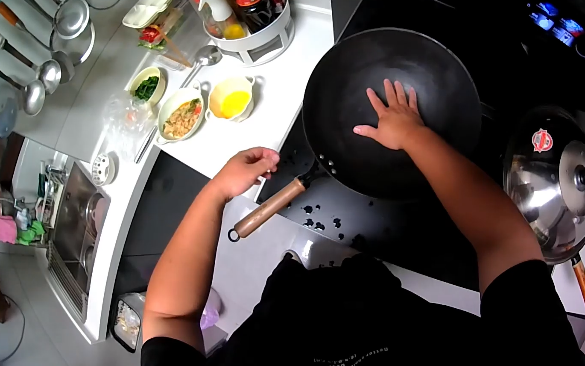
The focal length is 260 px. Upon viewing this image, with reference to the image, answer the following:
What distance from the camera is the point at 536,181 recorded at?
0.35m

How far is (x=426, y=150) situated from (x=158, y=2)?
79.4 cm

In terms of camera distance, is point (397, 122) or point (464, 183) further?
point (397, 122)

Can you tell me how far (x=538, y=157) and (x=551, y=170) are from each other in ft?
0.15

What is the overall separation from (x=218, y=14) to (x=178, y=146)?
39.2 centimetres

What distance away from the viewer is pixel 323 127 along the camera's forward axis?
0.51 metres

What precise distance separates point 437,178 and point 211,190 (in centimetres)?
34.0

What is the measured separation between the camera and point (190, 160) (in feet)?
2.40

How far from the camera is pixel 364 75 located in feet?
1.77

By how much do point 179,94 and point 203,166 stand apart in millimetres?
247

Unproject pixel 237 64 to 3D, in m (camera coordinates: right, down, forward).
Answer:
(-0.180, -0.356, 0.741)

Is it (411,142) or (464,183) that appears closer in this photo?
(464,183)

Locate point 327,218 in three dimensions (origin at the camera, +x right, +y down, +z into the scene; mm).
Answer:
(82, 86, 623)

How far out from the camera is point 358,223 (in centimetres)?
61.2

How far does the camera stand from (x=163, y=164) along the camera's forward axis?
136.1cm

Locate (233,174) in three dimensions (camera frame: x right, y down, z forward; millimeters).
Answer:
(-93, -12, 406)

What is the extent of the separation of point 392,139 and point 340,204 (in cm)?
24.5

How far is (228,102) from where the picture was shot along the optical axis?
70.6 centimetres

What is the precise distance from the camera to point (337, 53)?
50.0 cm

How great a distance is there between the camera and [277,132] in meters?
0.68
